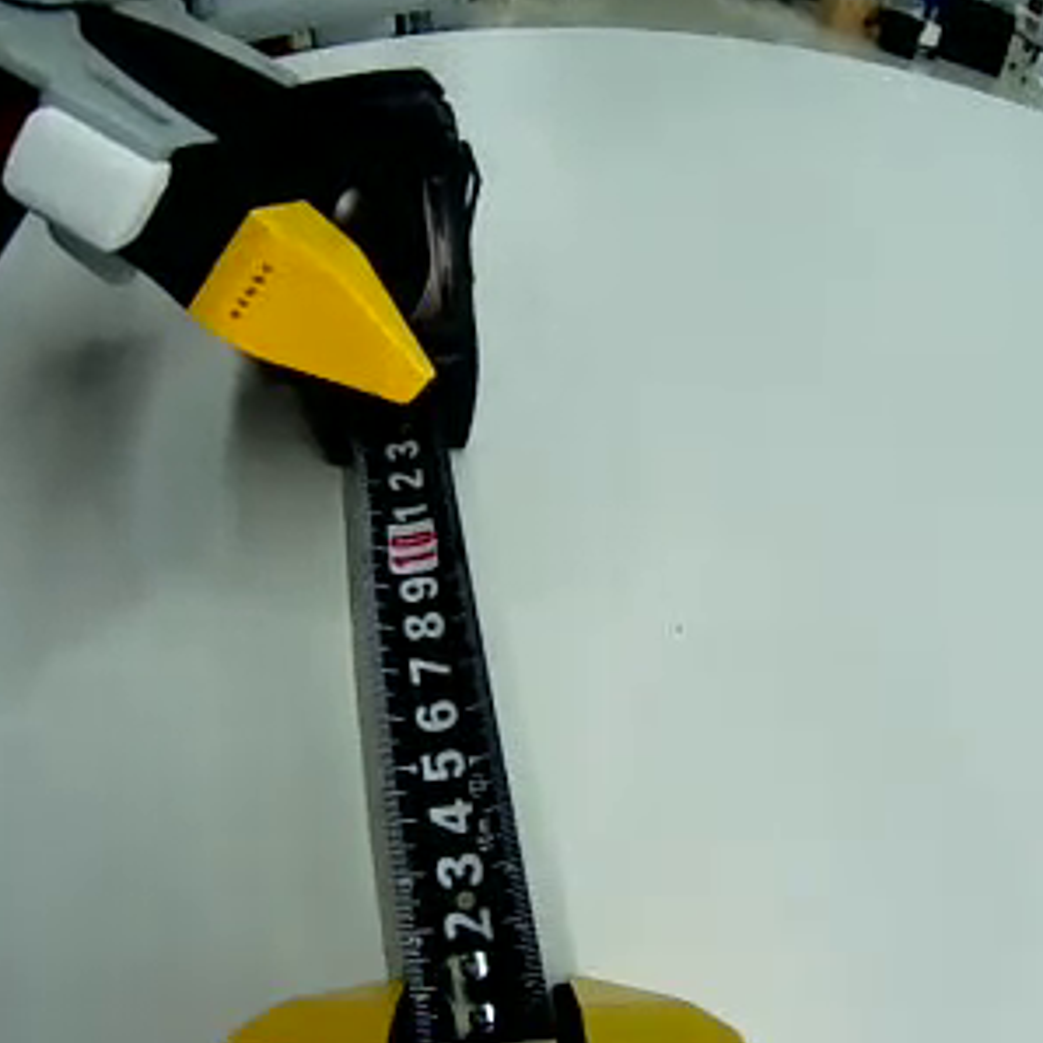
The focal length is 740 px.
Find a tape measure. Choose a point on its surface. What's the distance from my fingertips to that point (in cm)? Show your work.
Where the fingertips would meet: at (488, 975), depth ≈ 12.5 cm
Tape measure: at (449, 859), depth ≈ 12.5 cm
Forward = object depth − fingertip depth = 12.5 − 12.5 = 0.0 cm
Right of the fingertips ≈ -0.7 cm
Down from the fingertips ≈ -2.3 cm
Straight-line distance = √(forward² + right² + down²) = √(0.0² + (-0.7)² + (-2.3)²) = 2.4 cm
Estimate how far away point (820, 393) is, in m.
0.199
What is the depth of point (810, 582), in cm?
16.7
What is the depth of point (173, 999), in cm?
12.6
